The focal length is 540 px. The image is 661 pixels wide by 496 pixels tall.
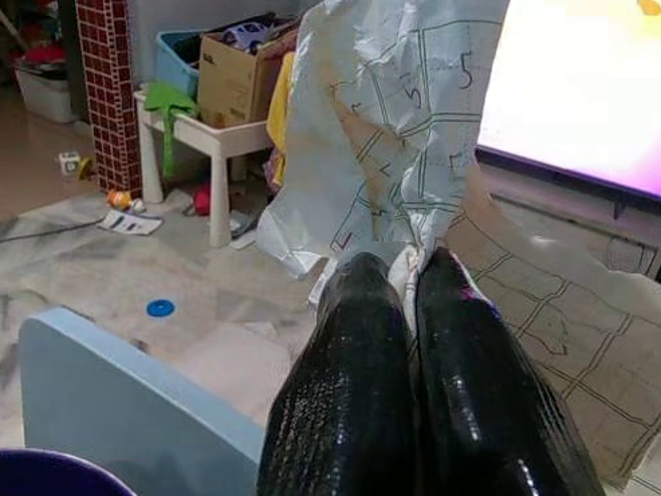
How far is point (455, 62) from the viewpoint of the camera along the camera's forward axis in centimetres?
9.7

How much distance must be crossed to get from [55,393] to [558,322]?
48.3 centimetres

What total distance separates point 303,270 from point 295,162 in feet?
0.092

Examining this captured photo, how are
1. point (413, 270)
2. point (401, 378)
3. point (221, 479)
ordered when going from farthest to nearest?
point (221, 479), point (413, 270), point (401, 378)

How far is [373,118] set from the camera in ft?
0.395

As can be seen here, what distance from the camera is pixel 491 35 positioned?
0.093 metres

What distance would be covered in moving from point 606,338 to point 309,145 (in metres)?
0.086

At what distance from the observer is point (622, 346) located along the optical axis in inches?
4.93

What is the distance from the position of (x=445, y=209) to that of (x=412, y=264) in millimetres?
13

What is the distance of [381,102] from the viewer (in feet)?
0.384

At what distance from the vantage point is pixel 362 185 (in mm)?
125

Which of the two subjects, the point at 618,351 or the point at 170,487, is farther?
the point at 170,487

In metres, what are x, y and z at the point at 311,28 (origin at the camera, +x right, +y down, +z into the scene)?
(-0.005, -0.054, 0.133)

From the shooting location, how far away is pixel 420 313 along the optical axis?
0.075m

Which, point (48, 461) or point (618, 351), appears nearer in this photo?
point (618, 351)

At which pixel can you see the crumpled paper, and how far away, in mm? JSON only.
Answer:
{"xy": [392, 103], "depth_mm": 114}

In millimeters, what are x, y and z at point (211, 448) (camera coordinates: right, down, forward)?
(-84, 141, 387)

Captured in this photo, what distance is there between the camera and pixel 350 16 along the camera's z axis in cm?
12.5
